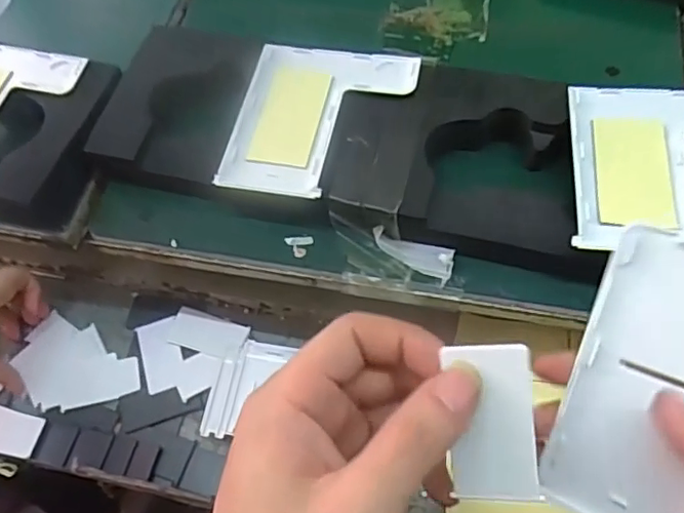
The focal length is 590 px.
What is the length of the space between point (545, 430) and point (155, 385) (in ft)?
0.998

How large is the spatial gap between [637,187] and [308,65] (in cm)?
22.8

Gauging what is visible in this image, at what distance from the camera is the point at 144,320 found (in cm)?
48.5

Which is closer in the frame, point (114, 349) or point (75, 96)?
point (75, 96)

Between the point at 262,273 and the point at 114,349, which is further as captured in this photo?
the point at 114,349

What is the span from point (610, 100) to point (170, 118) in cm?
29.4

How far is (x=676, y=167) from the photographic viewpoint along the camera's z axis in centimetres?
34.9

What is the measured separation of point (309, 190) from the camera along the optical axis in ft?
1.194

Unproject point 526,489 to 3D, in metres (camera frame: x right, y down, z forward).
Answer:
(0.067, 0.085, 0.214)

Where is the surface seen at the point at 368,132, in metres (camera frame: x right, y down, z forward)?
(0.017, -0.081, 0.385)

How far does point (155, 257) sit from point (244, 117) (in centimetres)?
11.2

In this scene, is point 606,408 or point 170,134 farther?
point 170,134

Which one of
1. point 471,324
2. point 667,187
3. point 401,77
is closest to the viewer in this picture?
point 667,187

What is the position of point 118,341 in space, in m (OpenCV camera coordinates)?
(-0.182, 0.069, 0.475)

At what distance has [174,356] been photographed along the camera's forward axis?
1.509 feet

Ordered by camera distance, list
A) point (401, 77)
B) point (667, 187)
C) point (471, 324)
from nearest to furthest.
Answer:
1. point (667, 187)
2. point (401, 77)
3. point (471, 324)

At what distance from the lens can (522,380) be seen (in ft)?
0.678

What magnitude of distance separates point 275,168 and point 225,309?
160 mm

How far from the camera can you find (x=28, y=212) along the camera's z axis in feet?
1.256

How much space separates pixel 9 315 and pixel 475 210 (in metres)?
0.383

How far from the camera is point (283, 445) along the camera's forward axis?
197mm

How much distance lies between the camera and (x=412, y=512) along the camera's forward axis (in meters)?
0.401

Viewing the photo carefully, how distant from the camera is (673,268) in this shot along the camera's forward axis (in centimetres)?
23.2
